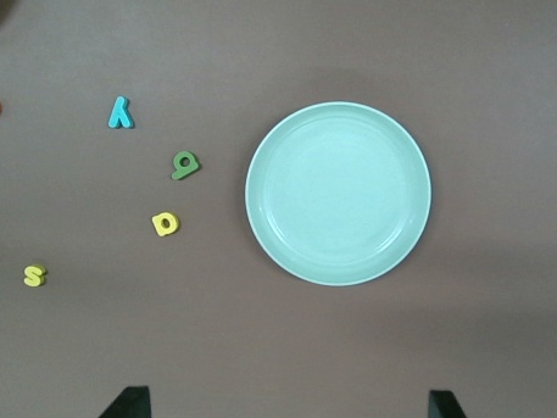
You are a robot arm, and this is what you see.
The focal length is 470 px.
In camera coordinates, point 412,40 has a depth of 495 mm.
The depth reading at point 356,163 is 516 mm.
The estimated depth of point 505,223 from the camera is 514 mm.
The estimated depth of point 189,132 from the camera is 535 mm.
